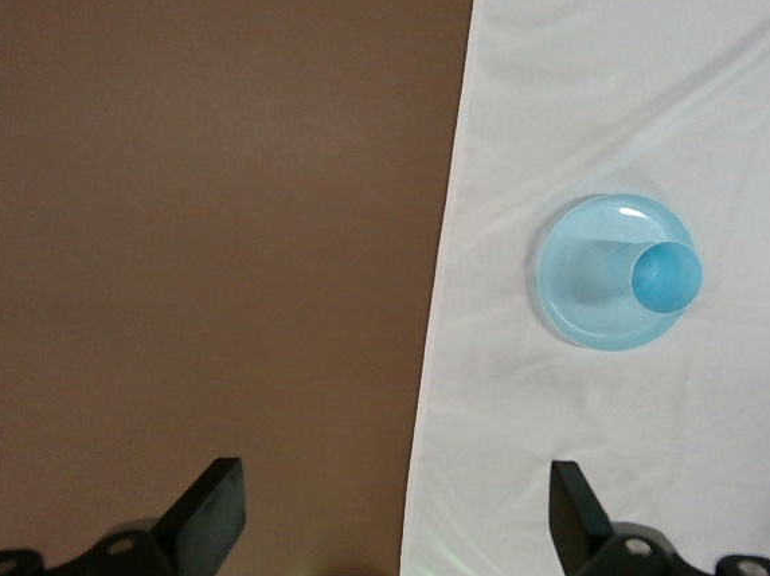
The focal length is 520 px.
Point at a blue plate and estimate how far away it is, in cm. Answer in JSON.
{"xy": [595, 329], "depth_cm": 62.0}
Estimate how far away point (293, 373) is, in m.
0.640
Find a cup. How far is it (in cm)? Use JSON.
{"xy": [664, 273], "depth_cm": 53.8}
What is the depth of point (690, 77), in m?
0.571
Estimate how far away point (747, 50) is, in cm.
56.6
